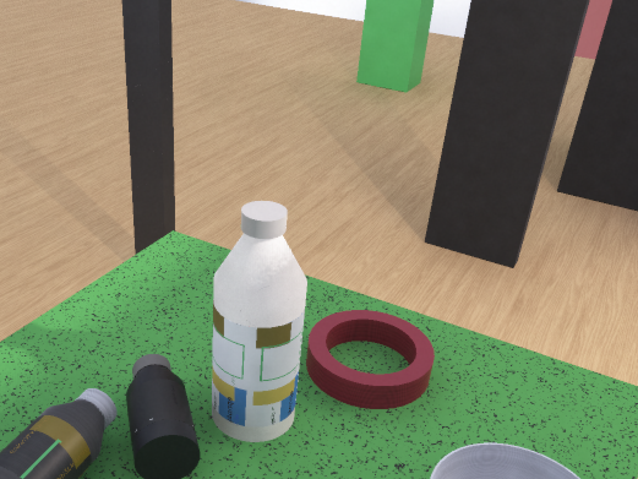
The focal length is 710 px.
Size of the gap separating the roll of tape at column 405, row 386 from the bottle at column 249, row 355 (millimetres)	30
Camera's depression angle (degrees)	28
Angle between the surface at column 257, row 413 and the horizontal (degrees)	90
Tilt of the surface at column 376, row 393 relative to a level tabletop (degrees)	90
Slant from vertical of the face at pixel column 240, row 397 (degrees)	0
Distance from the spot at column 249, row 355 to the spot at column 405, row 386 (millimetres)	146
